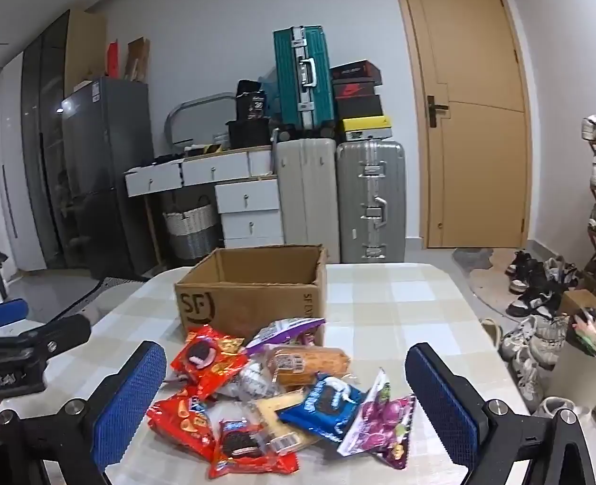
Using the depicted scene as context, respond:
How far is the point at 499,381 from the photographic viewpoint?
270 mm

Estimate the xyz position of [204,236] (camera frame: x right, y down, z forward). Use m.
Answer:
(-0.572, -0.044, 1.734)

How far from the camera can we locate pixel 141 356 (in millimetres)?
86

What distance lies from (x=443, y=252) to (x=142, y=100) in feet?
8.187

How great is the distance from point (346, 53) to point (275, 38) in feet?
1.902

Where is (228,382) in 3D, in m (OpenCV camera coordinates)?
(-0.074, 0.149, 0.280)

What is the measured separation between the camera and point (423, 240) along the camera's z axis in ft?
6.427

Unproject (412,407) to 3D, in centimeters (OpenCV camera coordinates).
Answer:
(12.7, 17.6, 26.3)

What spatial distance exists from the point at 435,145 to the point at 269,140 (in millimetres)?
1110

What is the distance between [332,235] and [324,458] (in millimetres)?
1349

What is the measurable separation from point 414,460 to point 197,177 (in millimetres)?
1614

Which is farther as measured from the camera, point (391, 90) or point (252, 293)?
point (391, 90)

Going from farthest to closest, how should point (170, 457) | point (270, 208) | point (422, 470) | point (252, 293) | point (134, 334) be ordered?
point (270, 208) > point (134, 334) > point (252, 293) > point (170, 457) > point (422, 470)

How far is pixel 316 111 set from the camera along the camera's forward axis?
1.408 metres

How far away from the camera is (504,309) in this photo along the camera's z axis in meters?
1.106

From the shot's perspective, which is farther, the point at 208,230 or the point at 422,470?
the point at 208,230

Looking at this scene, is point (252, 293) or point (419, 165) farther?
point (419, 165)

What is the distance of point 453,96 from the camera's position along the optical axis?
1.619 metres

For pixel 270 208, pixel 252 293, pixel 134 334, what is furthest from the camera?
pixel 270 208

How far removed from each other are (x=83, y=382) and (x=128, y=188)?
1.574m

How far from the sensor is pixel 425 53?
1556 mm

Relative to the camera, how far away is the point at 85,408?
0.055m

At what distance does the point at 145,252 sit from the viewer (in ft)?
6.209
